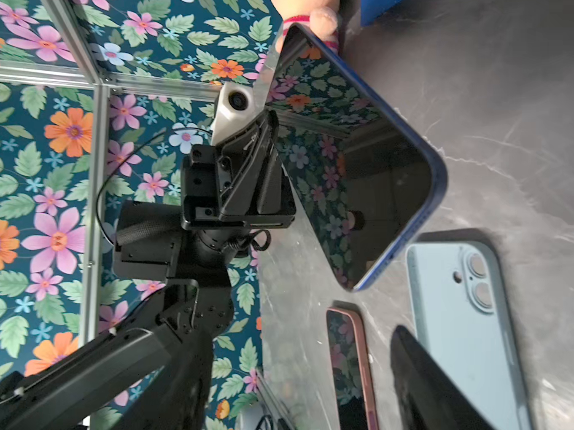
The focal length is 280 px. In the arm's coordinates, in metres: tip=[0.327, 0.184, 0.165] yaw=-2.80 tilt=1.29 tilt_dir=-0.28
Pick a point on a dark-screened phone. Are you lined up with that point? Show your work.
Dark-screened phone: at (356, 178)
Going straight down, the gripper lands at: (569, 293)
Offset right in the picture ≈ -0.013 m
Offset up in the picture ≈ 0.053 m
Picture right, in the arm's axes = (cos(yaw), sin(yaw)) = (cos(-2.80), sin(-2.80)) = (-0.942, -0.335)
Picture up, in the arm's axes = (-sin(yaw), cos(yaw)) = (0.335, -0.942)
Move = offset right × picture right + offset up × picture up = -0.013 × (-0.942, -0.335) + 0.053 × (0.335, -0.942) = (0.030, -0.046) m
Goal = tip + move = (0.327, 0.184) + (0.030, -0.046) = (0.357, 0.138) m
Length of the move = √(0.030² + (-0.046)²) = 0.055 m
Lined up (within 0.02 m)? 0.055 ≥ 0.02, so no
